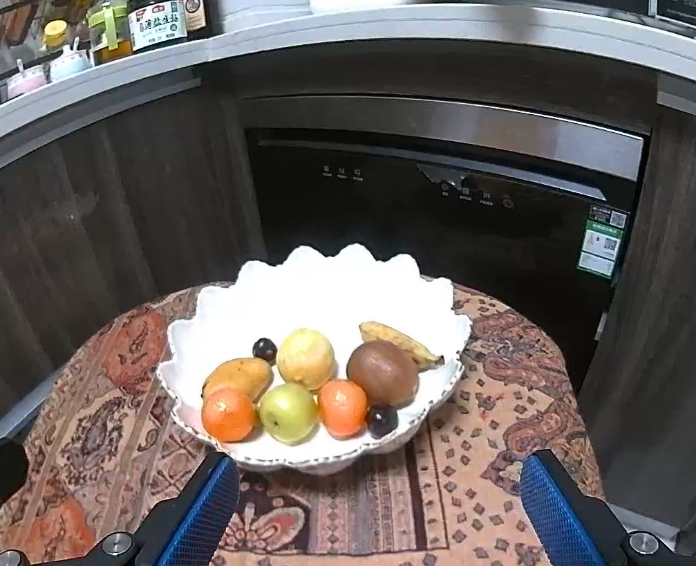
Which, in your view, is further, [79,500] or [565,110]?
[565,110]

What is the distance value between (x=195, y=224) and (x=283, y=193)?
16.4cm

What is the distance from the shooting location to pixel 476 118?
0.45m

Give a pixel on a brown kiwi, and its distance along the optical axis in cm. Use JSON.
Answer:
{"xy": [381, 373], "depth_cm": 34.7}

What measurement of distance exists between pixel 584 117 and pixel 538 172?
0.09 metres

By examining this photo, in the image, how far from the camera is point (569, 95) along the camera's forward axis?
0.37 m

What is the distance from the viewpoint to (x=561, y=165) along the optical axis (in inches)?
16.38

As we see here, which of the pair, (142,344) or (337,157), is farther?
(337,157)

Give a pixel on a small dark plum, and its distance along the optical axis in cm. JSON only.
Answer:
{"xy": [264, 349], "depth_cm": 41.8}

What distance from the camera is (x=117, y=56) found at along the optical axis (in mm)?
598

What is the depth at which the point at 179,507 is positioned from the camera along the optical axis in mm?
80

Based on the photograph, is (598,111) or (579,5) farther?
(579,5)

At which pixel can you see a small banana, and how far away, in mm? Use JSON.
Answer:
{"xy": [401, 341], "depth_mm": 389}

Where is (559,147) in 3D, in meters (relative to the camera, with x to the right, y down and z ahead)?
(0.222, -0.153, 0.403)

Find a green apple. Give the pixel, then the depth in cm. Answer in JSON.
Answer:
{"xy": [290, 413], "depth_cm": 32.9}

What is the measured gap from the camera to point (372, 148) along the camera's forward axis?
0.56 m

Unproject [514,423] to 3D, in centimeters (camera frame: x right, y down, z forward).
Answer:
(14.7, 12.2, 34.0)

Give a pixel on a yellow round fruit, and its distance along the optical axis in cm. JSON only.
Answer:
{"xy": [305, 355], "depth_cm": 36.8}

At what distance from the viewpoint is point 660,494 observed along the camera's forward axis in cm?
51.5

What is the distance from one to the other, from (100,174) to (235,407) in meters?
0.43

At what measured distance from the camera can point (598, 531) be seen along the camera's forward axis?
6.6 cm

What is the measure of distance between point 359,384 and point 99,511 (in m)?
0.27

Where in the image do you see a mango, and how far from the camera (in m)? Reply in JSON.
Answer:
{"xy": [238, 378], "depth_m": 0.369}
